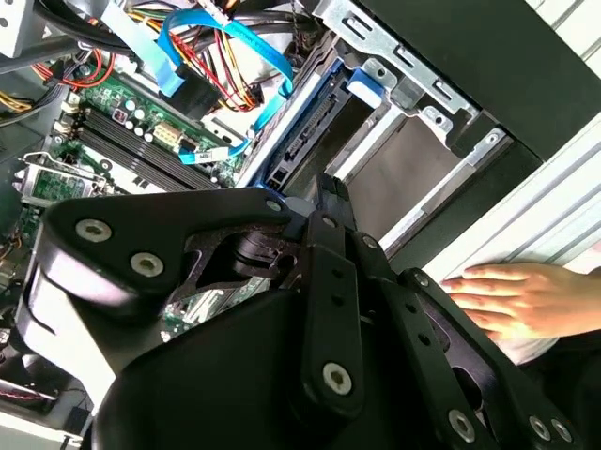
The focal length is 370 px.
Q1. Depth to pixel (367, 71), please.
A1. about 16.3 cm

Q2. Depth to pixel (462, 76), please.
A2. about 14.8 cm

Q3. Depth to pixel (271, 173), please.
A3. about 19.6 cm

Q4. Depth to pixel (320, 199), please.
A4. about 14.4 cm

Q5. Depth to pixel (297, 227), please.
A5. about 12.1 cm

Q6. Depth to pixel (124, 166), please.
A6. about 33.9 cm

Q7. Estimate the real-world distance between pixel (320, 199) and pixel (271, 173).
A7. about 6.0 cm

